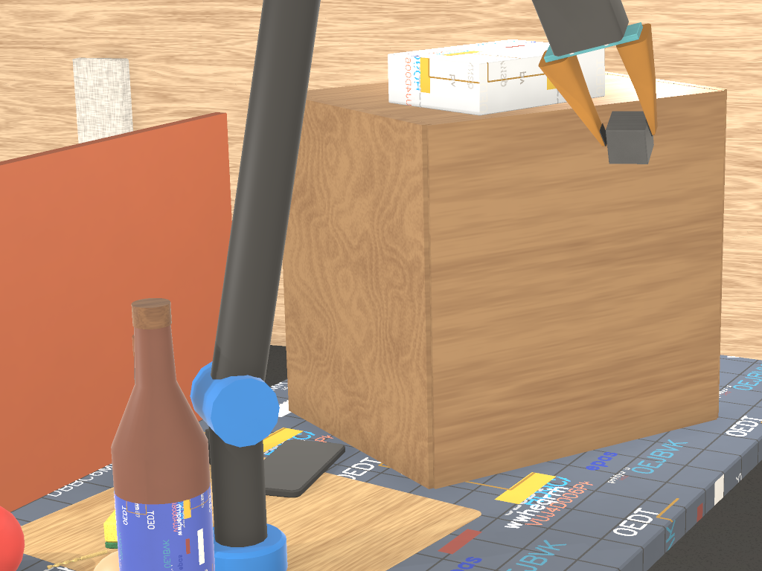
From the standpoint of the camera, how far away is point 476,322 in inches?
66.40

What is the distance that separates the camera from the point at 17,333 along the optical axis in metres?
2.13

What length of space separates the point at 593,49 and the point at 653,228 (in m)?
0.34

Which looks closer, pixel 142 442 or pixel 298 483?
pixel 142 442

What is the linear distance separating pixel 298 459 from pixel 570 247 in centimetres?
36.8

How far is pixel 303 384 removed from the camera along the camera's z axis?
191.5cm

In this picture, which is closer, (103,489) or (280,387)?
(103,489)

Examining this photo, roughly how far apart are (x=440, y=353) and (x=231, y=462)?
298mm

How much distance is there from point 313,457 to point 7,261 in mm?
561

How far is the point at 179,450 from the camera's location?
4.179ft

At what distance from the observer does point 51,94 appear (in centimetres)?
451.6

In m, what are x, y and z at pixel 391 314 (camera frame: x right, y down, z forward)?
(0.011, 0.030, 1.715)

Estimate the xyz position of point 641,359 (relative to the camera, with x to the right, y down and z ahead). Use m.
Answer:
(0.286, 0.081, 1.813)

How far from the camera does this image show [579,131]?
1.71 metres

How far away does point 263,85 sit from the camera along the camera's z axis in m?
1.40

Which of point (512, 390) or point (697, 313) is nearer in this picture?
point (512, 390)

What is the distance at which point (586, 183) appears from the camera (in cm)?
172.4
